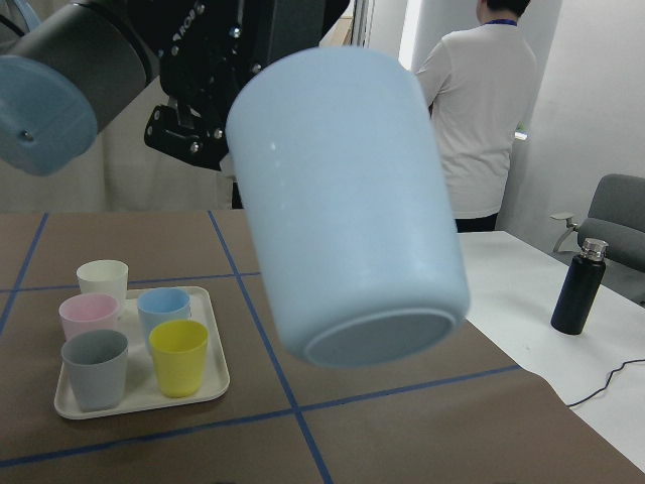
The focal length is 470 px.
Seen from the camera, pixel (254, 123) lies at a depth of 15.3 cm.
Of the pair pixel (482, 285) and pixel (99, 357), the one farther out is pixel (482, 285).
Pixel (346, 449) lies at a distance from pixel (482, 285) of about 82.5 cm.
